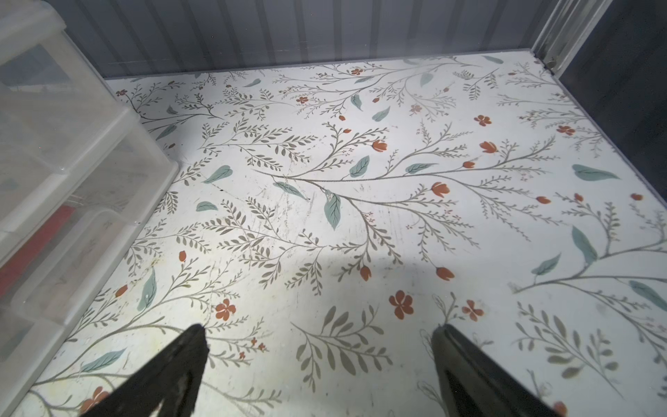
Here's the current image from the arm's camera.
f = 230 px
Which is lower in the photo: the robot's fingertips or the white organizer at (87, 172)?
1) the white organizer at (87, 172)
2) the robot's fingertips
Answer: 2) the robot's fingertips
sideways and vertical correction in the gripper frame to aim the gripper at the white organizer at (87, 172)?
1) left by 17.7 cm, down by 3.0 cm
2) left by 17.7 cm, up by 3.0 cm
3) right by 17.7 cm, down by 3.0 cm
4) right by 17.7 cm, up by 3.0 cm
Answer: 2) left by 17.7 cm, up by 3.0 cm
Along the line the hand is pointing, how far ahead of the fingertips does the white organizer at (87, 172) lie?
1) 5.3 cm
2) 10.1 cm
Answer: 2) 10.1 cm
